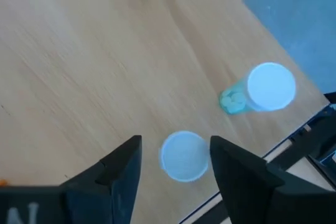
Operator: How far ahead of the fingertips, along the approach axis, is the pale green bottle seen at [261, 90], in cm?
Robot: ~0.8 cm
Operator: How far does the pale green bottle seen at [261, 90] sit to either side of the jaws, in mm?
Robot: right by 46 mm
